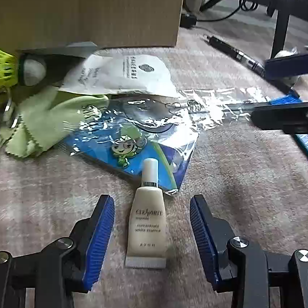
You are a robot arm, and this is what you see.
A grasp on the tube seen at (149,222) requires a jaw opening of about 2.2 cm.
